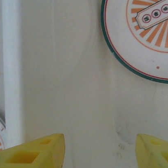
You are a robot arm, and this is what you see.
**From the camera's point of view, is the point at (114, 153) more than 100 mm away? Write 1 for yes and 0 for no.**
1

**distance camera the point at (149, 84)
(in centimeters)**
22.6

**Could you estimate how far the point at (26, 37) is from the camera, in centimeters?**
30.8

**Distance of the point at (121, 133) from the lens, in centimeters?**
24.1

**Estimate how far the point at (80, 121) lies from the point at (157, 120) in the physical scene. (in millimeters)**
119

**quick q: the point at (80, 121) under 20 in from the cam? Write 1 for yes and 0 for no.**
1

